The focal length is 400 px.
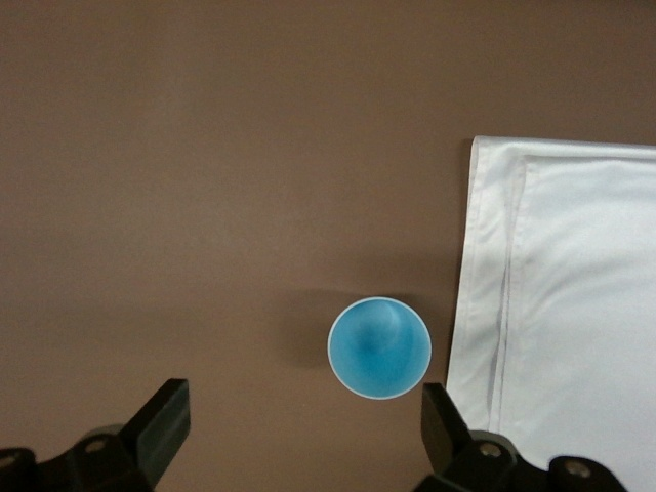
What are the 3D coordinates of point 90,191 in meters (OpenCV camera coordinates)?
(-0.236, -0.058, 0.388)

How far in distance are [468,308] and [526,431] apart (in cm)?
12.7

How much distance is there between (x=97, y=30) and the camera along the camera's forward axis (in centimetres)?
38.7

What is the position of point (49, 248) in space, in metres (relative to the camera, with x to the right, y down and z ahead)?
(-0.278, -0.002, 0.389)

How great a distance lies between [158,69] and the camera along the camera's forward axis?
1.262ft

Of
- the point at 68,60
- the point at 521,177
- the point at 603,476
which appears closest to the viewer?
the point at 603,476

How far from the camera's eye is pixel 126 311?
38.7 cm

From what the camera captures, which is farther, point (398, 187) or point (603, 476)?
point (398, 187)

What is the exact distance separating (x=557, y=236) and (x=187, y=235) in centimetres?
34.9

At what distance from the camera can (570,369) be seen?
1.206 feet

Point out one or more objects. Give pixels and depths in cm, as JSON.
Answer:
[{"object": "blue cup", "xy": [379, 346], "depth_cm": 37.7}]

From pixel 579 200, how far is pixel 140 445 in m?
0.39

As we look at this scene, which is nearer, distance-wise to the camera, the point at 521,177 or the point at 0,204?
the point at 521,177

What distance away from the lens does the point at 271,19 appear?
1.248ft

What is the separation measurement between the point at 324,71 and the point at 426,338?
26.3 cm

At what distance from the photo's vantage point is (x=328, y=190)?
0.38 metres

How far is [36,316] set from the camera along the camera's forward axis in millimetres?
390

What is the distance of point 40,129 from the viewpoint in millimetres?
389
